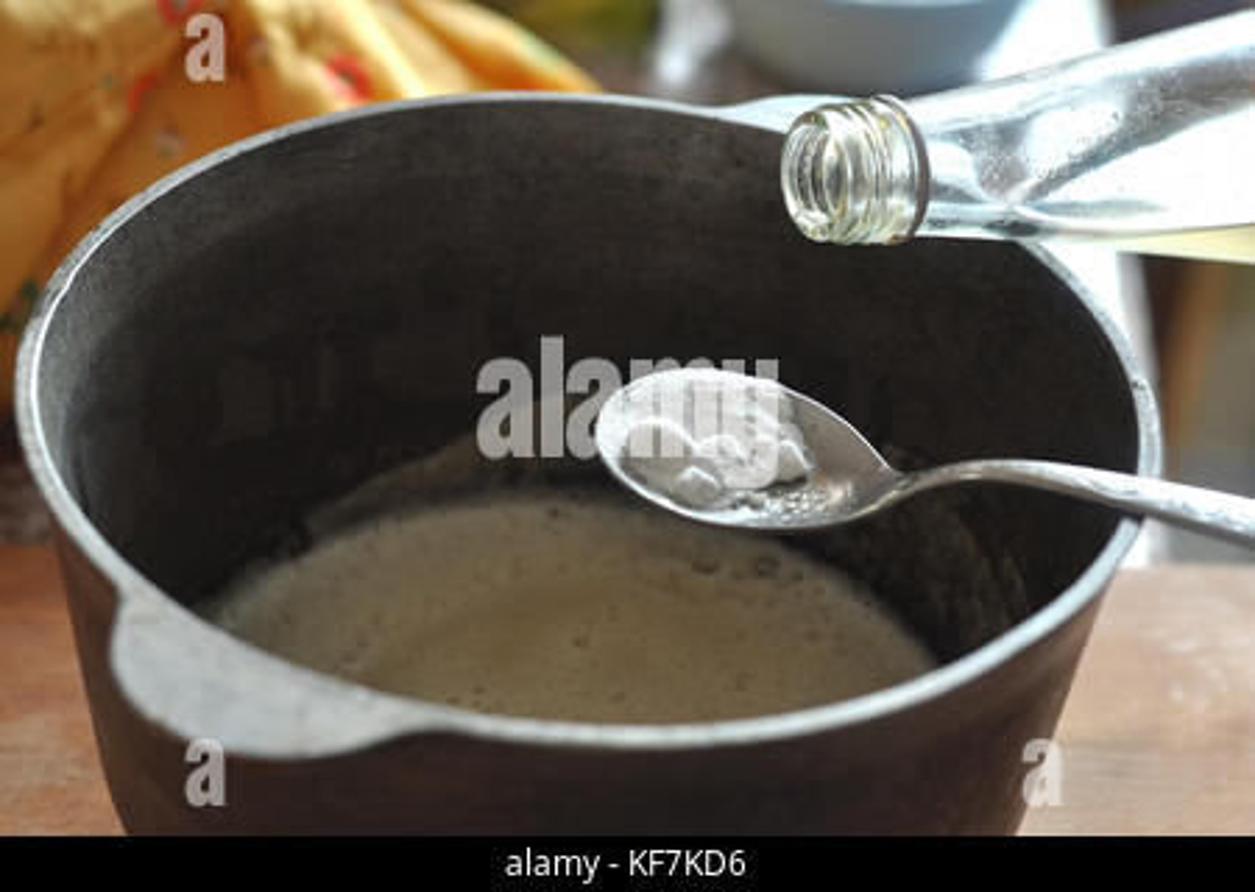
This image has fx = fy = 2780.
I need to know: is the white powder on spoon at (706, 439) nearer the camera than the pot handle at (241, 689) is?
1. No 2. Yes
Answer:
1
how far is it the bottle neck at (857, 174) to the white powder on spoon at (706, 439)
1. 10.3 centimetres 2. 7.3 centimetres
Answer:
2
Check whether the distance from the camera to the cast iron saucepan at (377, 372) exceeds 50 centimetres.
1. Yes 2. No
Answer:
1
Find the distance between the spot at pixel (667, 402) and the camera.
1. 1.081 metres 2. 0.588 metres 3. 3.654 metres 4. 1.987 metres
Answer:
2
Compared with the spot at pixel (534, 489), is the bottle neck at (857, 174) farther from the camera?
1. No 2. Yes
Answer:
1
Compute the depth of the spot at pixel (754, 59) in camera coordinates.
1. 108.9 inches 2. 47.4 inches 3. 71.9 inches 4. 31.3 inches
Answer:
4
